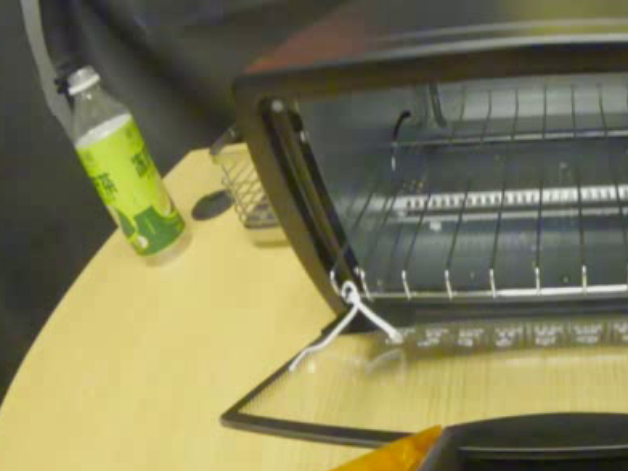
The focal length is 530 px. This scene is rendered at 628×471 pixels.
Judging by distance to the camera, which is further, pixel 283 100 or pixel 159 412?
pixel 159 412

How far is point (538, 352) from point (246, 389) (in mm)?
177

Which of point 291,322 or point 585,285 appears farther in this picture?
point 291,322

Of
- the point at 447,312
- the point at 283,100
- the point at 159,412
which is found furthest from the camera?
the point at 159,412

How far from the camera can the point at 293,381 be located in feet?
0.990

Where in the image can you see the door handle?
(579, 433)

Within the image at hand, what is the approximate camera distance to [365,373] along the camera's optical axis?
0.938 feet

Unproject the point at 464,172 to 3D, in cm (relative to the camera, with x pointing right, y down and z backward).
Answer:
(9.7, -4.7, -33.0)

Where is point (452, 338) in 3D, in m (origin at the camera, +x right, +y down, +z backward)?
(0.072, 0.063, -0.271)

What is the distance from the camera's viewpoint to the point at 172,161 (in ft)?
2.389

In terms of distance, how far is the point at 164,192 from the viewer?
0.459 metres

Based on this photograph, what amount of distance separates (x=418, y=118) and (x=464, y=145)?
4.1cm

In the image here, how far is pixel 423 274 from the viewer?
28.0 centimetres

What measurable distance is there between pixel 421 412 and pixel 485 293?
7.8 centimetres

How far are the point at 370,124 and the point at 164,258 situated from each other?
9.98 inches

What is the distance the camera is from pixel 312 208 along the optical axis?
0.249m

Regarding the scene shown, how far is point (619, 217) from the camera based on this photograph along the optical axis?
0.258 metres

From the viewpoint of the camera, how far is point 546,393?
22.8cm
